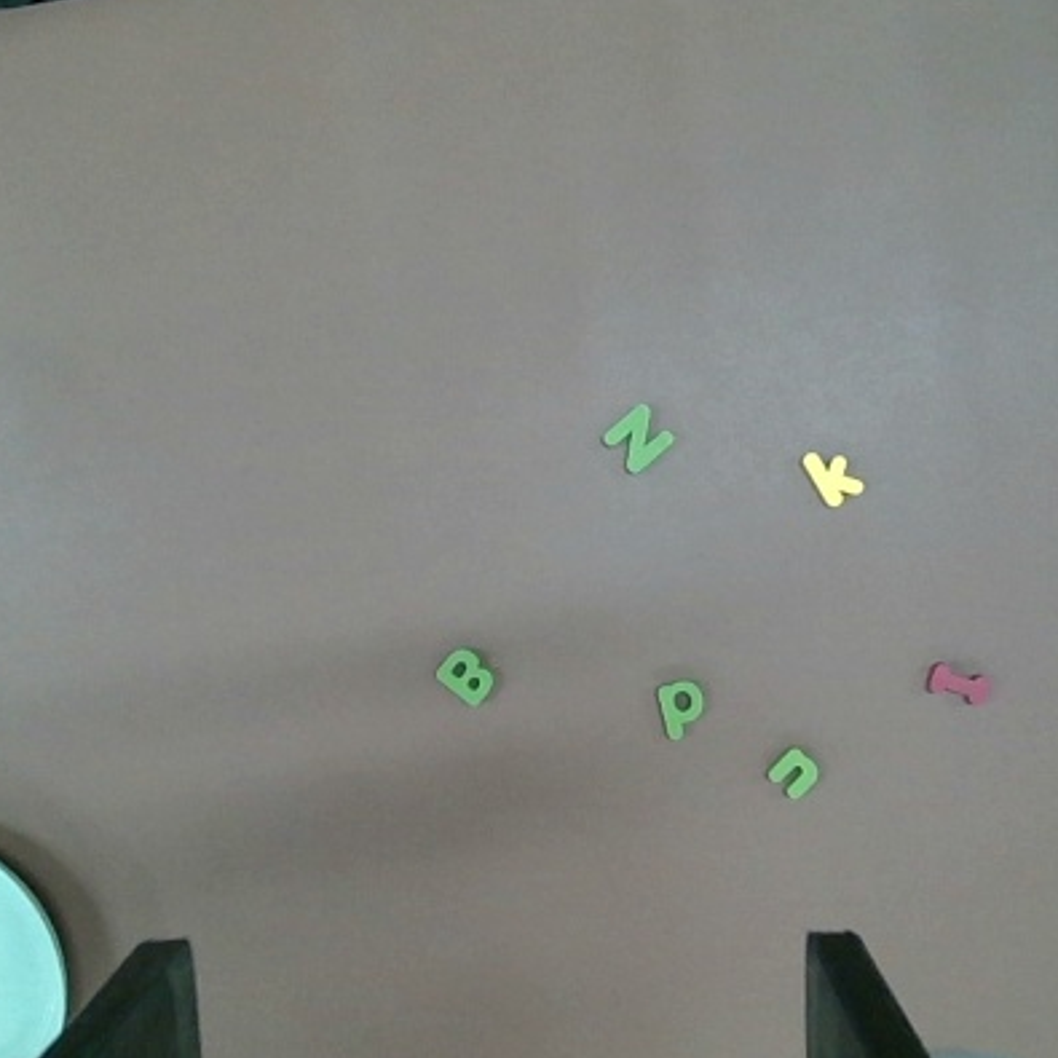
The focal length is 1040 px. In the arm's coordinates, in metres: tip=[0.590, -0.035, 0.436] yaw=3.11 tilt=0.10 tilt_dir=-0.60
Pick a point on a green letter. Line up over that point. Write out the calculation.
Green letter: pixel (462, 670)
Where the gripper would land: (612, 631)
Offset right in the picture ≈ -0.088 m
Offset up in the picture ≈ -0.022 m
Picture right, in the arm's axes = (cos(yaw), sin(yaw)) = (cos(3.11), sin(3.11)) = (-1.000, 0.032)
Picture up, in the arm's axes = (-sin(yaw), cos(yaw)) = (-0.032, -1.000)
Move = offset right × picture right + offset up × picture up = -0.088 × (-1.000, 0.032) + (-0.022) × (-0.032, -1.000) = (0.089, 0.019) m
New position = tip + move = (0.590, -0.035) + (0.089, 0.019) = (0.679, -0.016) m
Length of the move = √(0.089² + 0.019²) = 0.091 m
Lined up already (within 0.02 m)? 0.091 ≥ 0.02, so no
